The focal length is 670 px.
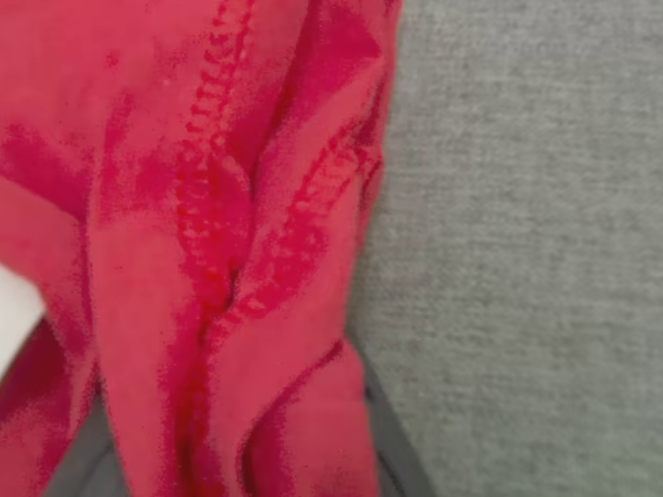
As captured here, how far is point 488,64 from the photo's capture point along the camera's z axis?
0.397 ft

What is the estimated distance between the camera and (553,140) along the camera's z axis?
11.3cm

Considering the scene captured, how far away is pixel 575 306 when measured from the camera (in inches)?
3.91

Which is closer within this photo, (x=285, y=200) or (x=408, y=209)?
(x=285, y=200)

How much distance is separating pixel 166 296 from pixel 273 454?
22mm

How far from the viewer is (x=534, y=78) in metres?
0.119

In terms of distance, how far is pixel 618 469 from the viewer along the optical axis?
0.090 m

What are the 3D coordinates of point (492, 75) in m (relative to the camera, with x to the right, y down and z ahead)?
(0.028, -0.030, 0.120)

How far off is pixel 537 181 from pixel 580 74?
2.4 centimetres

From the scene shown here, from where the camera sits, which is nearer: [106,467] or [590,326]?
[106,467]

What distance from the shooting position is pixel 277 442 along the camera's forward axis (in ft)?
0.234

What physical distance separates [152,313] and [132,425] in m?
0.013

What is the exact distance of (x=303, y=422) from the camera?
7.2 cm

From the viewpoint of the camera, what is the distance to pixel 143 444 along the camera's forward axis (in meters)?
0.068

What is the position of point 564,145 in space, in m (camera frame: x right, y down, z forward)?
(0.037, -0.017, 0.112)

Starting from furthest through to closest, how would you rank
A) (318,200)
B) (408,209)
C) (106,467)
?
(408,209) → (318,200) → (106,467)

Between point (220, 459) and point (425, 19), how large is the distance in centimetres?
9.1

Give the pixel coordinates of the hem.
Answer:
(257, 289)
